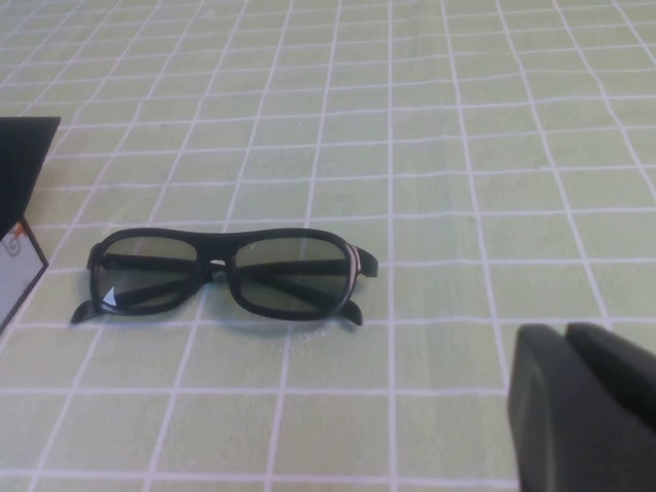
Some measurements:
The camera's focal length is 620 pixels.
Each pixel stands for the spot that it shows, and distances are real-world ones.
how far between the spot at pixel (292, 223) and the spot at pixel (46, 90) 306 mm
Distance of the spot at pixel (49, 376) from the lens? 298 mm
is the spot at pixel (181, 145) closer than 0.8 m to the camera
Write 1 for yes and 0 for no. 1
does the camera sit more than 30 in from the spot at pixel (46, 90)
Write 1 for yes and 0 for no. 0
